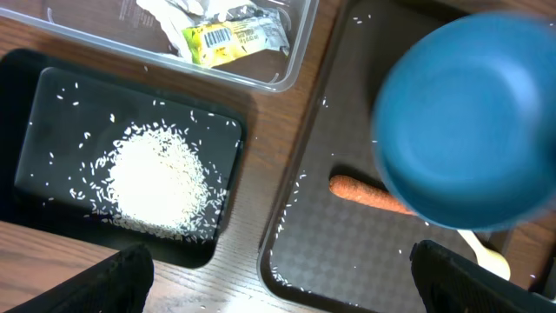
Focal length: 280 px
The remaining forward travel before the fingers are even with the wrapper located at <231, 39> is 243 mm.
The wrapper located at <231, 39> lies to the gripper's left.
